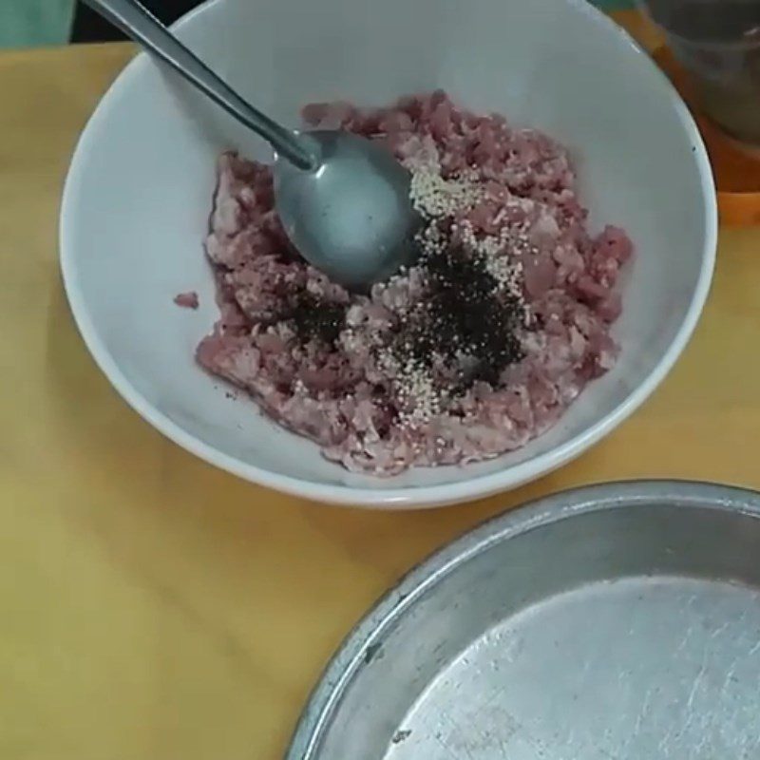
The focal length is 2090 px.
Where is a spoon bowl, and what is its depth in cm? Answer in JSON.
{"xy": [349, 210], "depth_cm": 66.4}
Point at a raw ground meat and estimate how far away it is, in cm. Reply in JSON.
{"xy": [352, 324], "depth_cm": 65.0}
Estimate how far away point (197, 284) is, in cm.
67.8
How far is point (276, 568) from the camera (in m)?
0.648
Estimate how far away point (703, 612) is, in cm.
64.8
